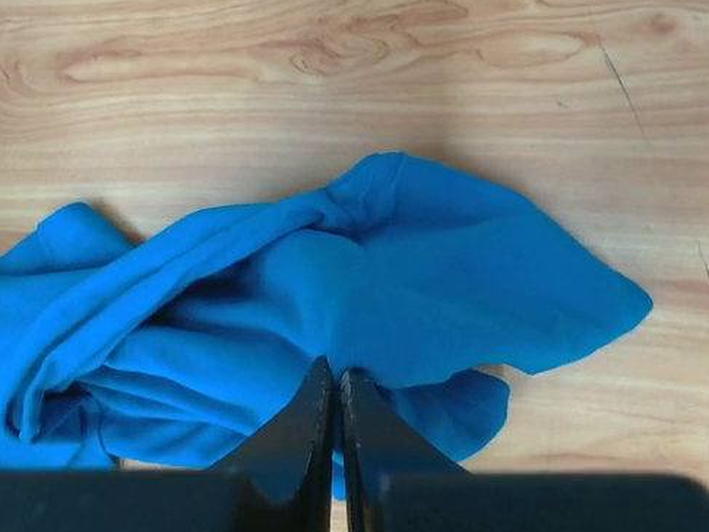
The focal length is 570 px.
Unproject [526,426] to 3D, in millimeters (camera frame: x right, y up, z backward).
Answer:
(88, -81, -285)

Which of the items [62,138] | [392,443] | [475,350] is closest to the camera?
[392,443]

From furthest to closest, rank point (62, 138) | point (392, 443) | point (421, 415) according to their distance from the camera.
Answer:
point (62, 138), point (421, 415), point (392, 443)

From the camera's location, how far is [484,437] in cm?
25.4

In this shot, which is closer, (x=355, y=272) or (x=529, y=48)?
(x=355, y=272)

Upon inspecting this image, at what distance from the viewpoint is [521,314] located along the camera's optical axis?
0.761 feet

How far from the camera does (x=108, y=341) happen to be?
0.26 metres

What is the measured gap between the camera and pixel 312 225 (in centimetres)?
24.9

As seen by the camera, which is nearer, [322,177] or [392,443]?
[392,443]

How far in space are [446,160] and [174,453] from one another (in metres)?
0.21

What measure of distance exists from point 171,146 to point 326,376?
205 mm

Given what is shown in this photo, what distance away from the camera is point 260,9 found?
0.27m

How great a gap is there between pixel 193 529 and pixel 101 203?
30.7 cm

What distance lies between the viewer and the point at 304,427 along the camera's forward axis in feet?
0.31

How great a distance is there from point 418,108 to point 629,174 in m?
0.10

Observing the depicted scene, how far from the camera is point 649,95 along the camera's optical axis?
0.806ft

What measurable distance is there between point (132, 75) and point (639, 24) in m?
0.24

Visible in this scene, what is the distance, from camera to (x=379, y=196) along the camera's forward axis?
246 millimetres

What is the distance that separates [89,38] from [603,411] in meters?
0.32

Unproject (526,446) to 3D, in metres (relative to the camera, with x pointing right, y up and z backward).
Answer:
(0.089, -0.093, -0.287)

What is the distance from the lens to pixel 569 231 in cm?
26.3

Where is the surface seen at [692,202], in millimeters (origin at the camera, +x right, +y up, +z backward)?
(148, 28, -250)

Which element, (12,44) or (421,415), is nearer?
(421,415)
